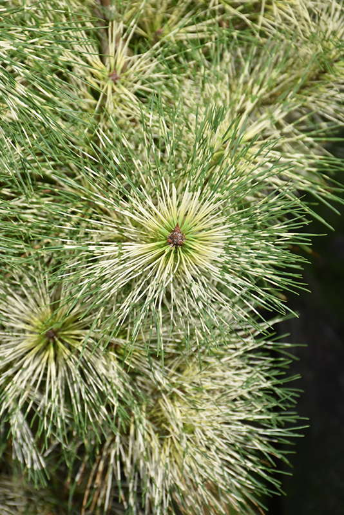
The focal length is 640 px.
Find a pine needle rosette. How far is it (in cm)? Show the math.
Position in the image: (183, 233)
Edges: (47, 248), (303, 221)
Apparent size = sqrt((303 - 47)**2 + (248 - 221)**2) = 257 px
Real size ~ 16.5 cm
Distance = focal length * real size / apparent size = 640 * 16.5 / 257 = 41.1 cm
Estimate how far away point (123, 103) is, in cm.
46.7
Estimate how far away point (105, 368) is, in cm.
46.7
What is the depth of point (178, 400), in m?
0.488
